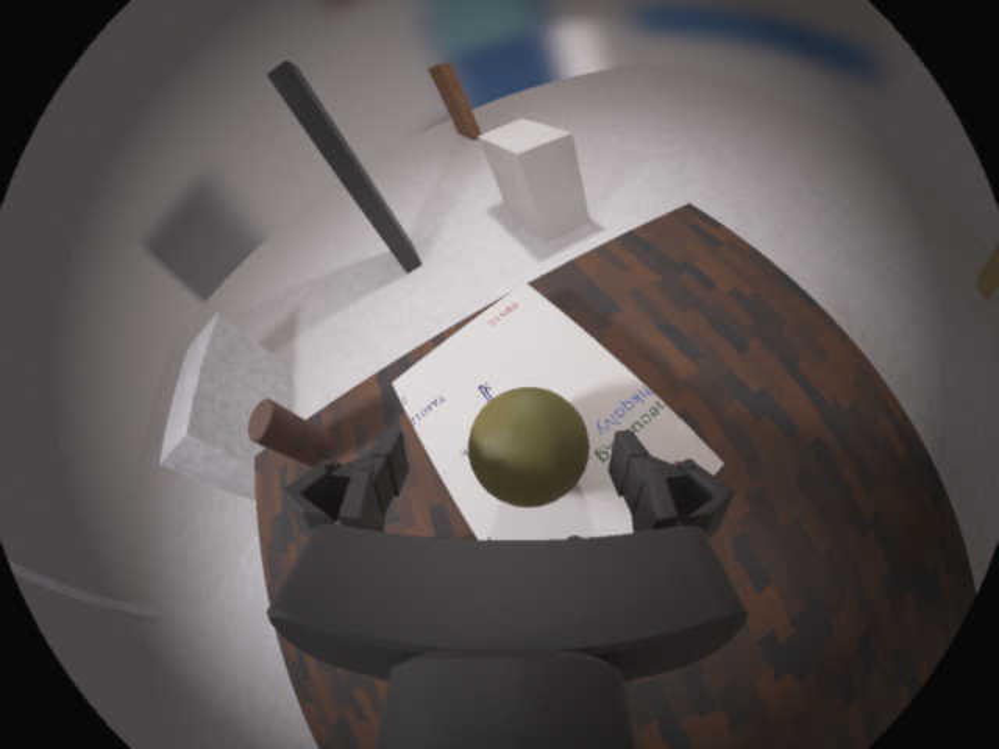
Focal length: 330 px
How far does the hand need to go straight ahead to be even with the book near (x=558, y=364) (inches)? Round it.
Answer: 3 in
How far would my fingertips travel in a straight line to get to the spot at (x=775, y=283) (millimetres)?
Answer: 260 mm
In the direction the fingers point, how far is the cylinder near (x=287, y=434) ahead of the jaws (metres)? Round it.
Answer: 0.07 m
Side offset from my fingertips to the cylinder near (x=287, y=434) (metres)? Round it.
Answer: left by 0.17 m
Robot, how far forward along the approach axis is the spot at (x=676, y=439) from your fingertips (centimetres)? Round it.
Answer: 2 cm
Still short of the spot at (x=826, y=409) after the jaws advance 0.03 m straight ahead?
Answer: no
